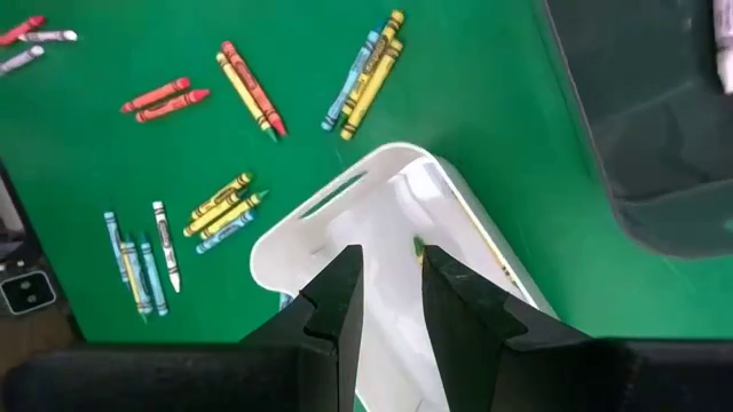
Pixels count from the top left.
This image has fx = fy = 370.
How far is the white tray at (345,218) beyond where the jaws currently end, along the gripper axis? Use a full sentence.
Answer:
The along-axis distance from the fingertips to the white tray at (345,218) works out to 17.3 cm.
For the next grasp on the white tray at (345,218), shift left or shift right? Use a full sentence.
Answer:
From the hand's current position, the white tray at (345,218) is to the left.
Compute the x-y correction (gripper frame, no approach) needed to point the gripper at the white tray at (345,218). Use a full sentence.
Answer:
In the gripper's frame, pointing the fingers straight at the white tray at (345,218) calls for a shift of 2.6 cm to the left and 5.8 cm down.
